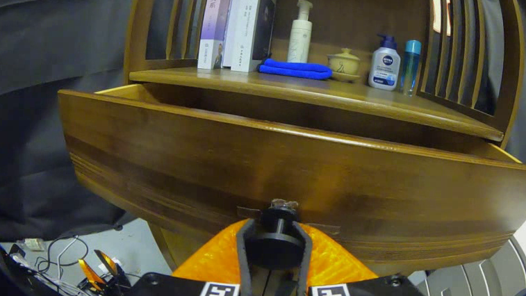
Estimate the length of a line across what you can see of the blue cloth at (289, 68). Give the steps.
Actual size ≈ 13.3 cm
Opposite edges: (259, 65), (331, 73)
Size in the image = √((331 − 259)² + (73 − 65)²) = 72 px
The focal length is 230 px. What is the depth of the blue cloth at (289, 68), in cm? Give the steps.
Depth = focal length × actual size ÷ size in the image = 230 × 13.3 ÷ 72 = 42.5 cm
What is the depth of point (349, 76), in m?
0.45
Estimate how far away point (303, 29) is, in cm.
42.3
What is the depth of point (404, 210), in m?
0.13
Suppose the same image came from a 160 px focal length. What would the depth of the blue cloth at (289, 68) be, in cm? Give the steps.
Depth = focal length × actual size ÷ size in the image = 160 × 13.3 ÷ 72 = 29.6 cm
